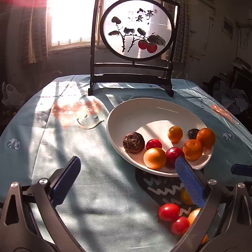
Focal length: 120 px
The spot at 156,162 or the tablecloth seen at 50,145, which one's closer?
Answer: The spot at 156,162.
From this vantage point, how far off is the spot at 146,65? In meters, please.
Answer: About 0.465 meters.
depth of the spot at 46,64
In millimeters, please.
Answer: About 854 millimeters.
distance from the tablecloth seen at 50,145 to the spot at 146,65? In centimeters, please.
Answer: About 46.5 centimeters.
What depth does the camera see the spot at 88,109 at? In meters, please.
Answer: About 0.342 meters.
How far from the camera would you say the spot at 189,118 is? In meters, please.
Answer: About 0.317 meters.
